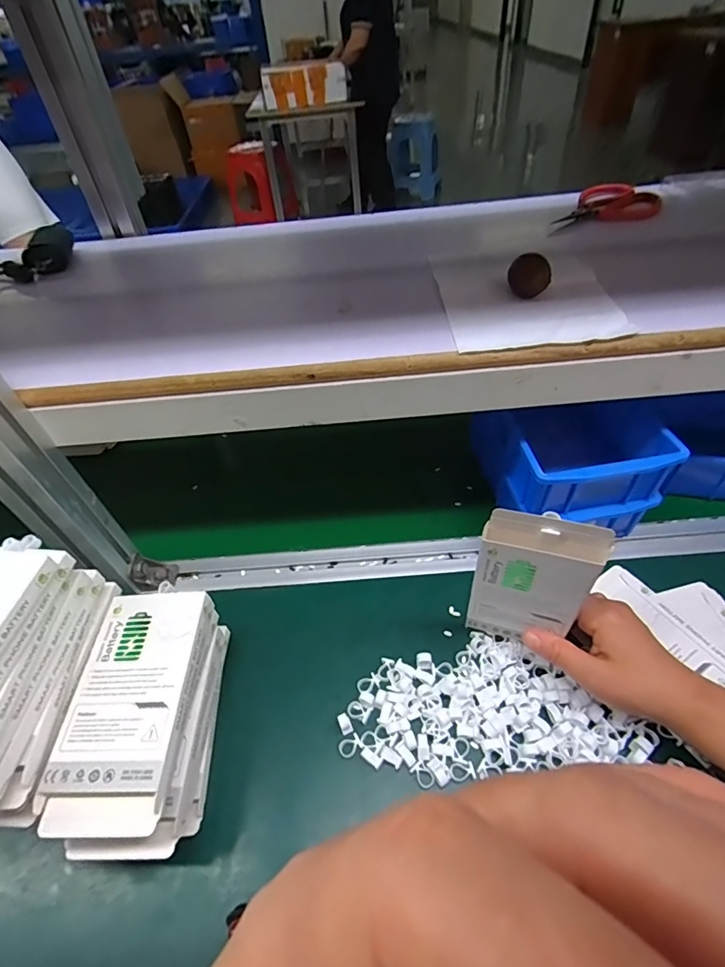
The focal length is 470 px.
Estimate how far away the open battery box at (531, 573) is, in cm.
35.0
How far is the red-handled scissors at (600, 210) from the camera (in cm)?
51.1
